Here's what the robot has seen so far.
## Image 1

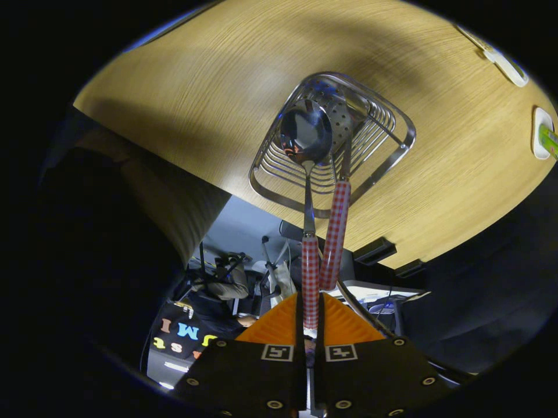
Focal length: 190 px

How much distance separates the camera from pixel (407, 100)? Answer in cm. 12.6
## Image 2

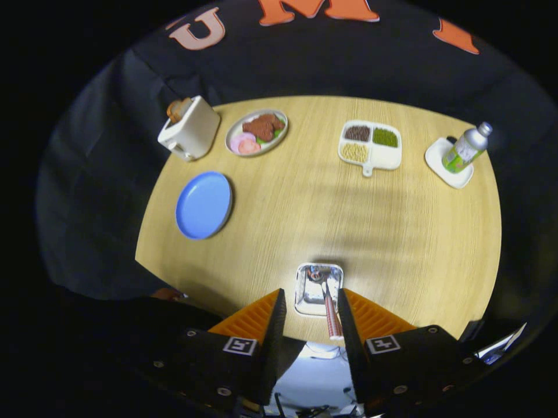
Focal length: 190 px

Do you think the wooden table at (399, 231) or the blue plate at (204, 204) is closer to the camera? wooden table
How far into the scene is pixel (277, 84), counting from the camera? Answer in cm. 66.2
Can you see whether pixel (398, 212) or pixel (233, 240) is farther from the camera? pixel (233, 240)
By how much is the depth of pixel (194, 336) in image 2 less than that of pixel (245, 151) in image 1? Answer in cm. 14.0
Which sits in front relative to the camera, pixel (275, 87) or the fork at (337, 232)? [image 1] fork at (337, 232)
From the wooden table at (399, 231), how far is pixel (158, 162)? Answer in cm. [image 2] 135.7
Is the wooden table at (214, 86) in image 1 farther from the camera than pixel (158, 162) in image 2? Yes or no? No.
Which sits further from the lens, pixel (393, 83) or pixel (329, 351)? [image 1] pixel (393, 83)
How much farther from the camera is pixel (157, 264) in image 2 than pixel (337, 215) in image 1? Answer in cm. 40.0
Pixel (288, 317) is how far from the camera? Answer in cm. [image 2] 33.7
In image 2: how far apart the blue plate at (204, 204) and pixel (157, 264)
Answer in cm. 29.0
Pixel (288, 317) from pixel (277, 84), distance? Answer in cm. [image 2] 93.8
